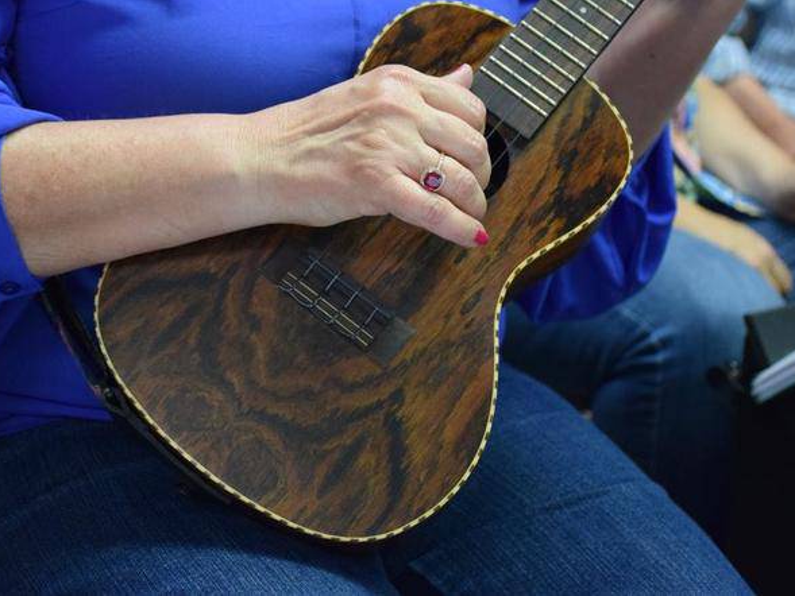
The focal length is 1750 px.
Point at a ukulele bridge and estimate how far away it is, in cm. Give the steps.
Pixel: (338, 301)
Opposite edges: (274, 254), (401, 348)
Apparent size = √((401 - 274)² + (348 - 254)²) = 158 px
Actual size ≈ 8.0 cm
Depth = focal length · actual size / apparent size = 1750 · 8.0 / 158 = 88.6 cm
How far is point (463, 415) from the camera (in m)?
0.862
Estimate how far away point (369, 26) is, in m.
0.940
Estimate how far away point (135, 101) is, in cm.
90.1
